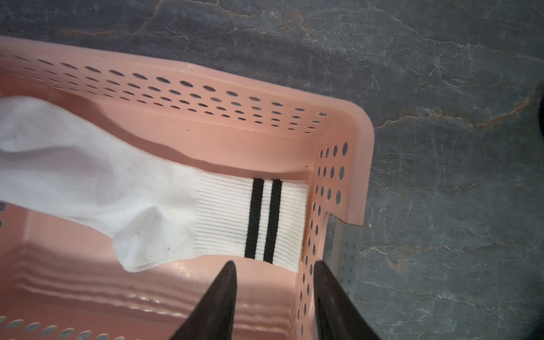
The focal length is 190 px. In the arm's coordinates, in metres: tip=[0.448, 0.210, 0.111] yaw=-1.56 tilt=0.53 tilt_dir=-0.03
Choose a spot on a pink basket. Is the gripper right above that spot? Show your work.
Pink basket: pixel (360, 164)
Spot straight below the gripper: (272, 229)
Error right in the picture ≈ 0.049 m
Error up in the picture ≈ 0.051 m
Picture right, in the arm's axes = (cos(yaw), sin(yaw)) = (cos(-1.56), sin(-1.56)) = (0.011, -1.000)
Picture up, in the arm's axes = (-sin(yaw), cos(yaw)) = (1.000, 0.011)
Move = error right * picture right + error up * picture up = 0.049 * (0.011, -1.000) + 0.051 * (1.000, 0.011) = (0.052, -0.048) m
New position = tip + move = (0.448, 0.210) + (0.052, -0.048) = (0.500, 0.162) m
Distance to move = sqrt(0.052^2 + (-0.048)^2) = 0.071 m
Lined up (within 0.02 m)? 0.071 >= 0.02, so no
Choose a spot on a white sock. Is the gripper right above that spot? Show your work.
White sock: pixel (118, 188)
Spot straight below the gripper: (272, 229)
Error right in the picture ≈ -0.138 m
Error up in the picture ≈ 0.033 m
Picture right, in the arm's axes = (cos(yaw), sin(yaw)) = (cos(-1.56), sin(-1.56)) = (0.011, -1.000)
Picture up, in the arm's axes = (-sin(yaw), cos(yaw)) = (1.000, 0.011)
Move = error right * picture right + error up * picture up = -0.138 * (0.011, -1.000) + 0.033 * (1.000, 0.011) = (0.031, 0.138) m
New position = tip + move = (0.448, 0.210) + (0.031, 0.138) = (0.479, 0.348) m
Distance to move = sqrt(0.031^2 + 0.138^2) = 0.141 m
Lined up (within 0.02 m)? 0.141 >= 0.02, so no
